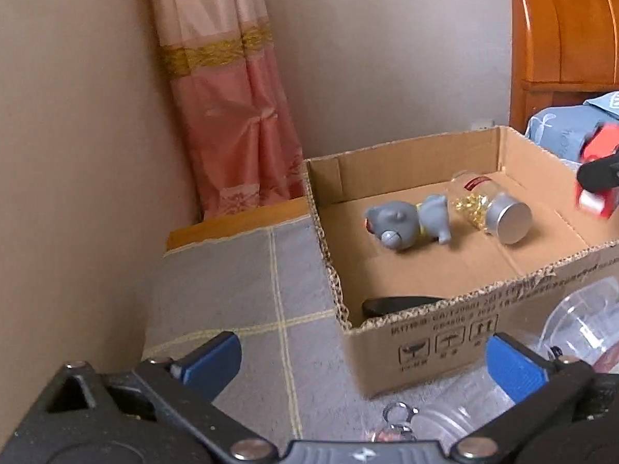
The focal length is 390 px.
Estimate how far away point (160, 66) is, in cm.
62.1
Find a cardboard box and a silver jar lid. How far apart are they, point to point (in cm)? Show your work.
Cardboard box: at (493, 285), depth ≈ 21.4 cm
Silver jar lid: at (507, 216), depth ≈ 30.8 cm
Difference across the image ≈ 6.6 cm
Depth difference = 30.8 - 21.4 = 9.4 cm
Straight-line distance = √(difference across the image² + depth difference²) = √(6.6² + 9.4²) = 11.5 cm
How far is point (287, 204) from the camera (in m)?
0.459
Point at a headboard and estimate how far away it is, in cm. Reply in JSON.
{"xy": [607, 13], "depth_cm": 85.6}
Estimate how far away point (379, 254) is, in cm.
33.8
